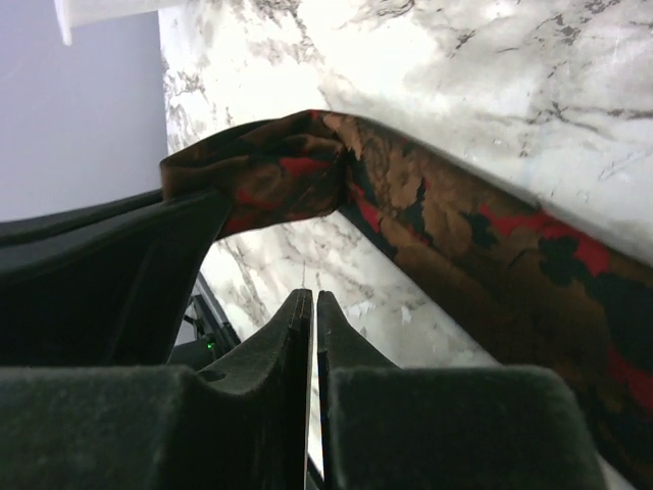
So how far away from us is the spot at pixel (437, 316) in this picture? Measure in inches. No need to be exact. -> About 6 in.
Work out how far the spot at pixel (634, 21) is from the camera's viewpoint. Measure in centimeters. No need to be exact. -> About 9 cm.
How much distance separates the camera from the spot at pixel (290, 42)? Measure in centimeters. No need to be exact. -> About 23 cm.
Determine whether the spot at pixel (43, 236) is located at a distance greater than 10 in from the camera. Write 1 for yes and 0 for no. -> 0
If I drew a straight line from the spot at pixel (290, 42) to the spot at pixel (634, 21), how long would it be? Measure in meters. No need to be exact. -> About 0.17 m.
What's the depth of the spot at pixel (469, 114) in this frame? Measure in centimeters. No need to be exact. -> About 13 cm.
